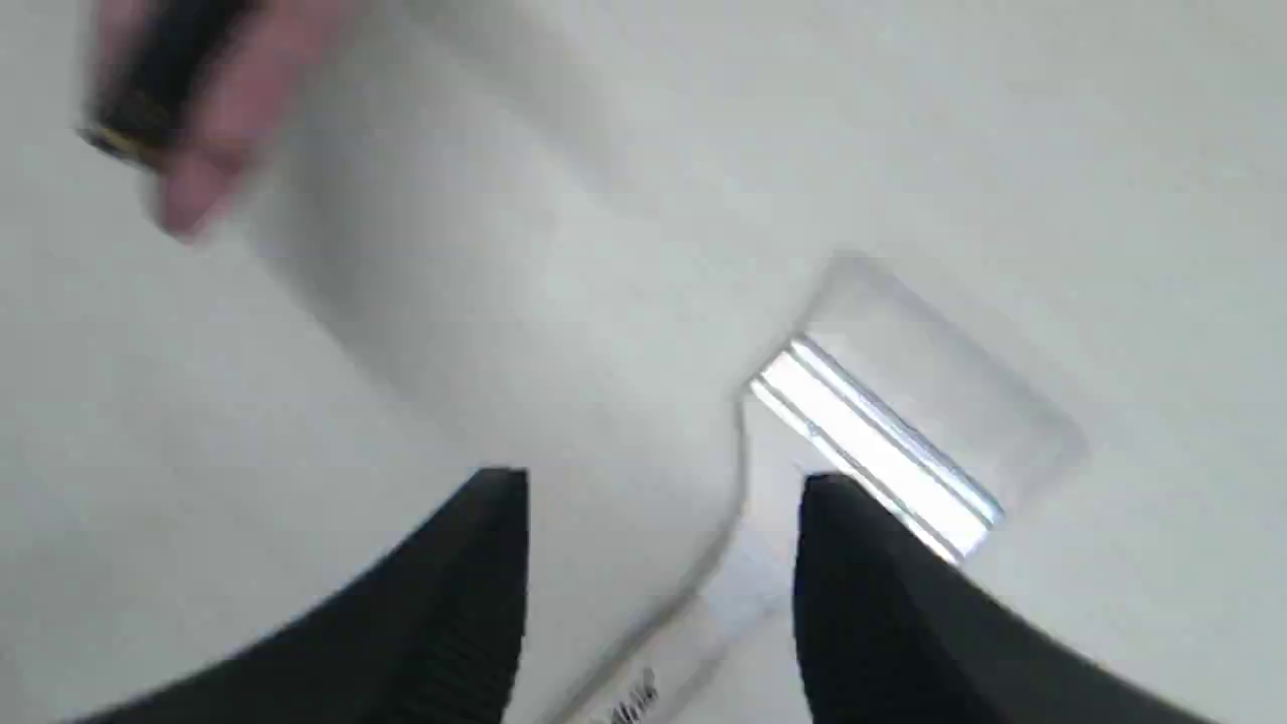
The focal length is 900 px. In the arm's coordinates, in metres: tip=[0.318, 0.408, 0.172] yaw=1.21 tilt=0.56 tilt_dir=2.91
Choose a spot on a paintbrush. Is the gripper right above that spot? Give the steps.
Paintbrush: pixel (876, 442)
Going straight down, the gripper lands at: (694, 517)
Error right in the picture ~ 0.063 m
Error up in the picture ~ 0.027 m
Picture right, in the arm's axes = (cos(yaw), sin(yaw)) = (cos(1.21), sin(1.21)) = (0.353, 0.936)
Picture up, in the arm's axes = (-sin(yaw), cos(yaw)) = (-0.936, 0.353)
Move = error right * picture right + error up * picture up = 0.063 * (0.353, 0.936) + 0.027 * (-0.936, 0.353) = (-0.003, 0.068) m
Goal = tip + move = (0.318, 0.408) + (-0.003, 0.068) = (0.315, 0.476) m
Distance to move = sqrt((-0.003)**2 + 0.068**2) = 0.068 m
Lined up (within 0.02 m)? 0.068 >= 0.02, so no
